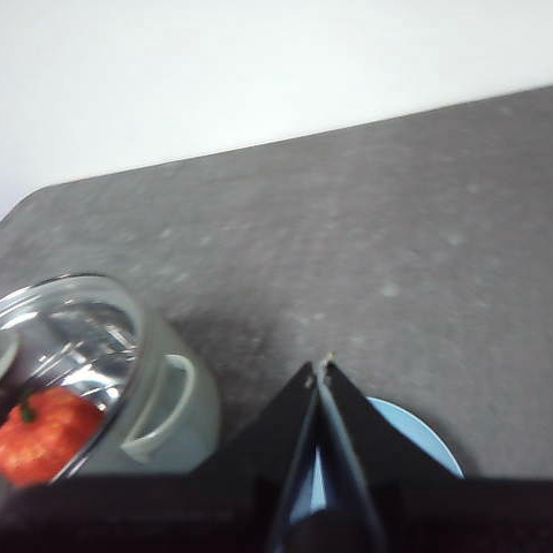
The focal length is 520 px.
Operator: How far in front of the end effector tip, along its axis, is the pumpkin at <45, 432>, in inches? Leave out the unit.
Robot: 7.8
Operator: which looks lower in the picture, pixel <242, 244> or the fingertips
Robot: the fingertips
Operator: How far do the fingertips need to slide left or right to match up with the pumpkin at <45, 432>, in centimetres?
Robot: left by 19.9
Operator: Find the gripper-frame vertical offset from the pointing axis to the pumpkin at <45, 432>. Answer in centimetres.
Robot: down by 17.3
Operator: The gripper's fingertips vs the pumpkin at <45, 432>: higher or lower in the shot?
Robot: higher
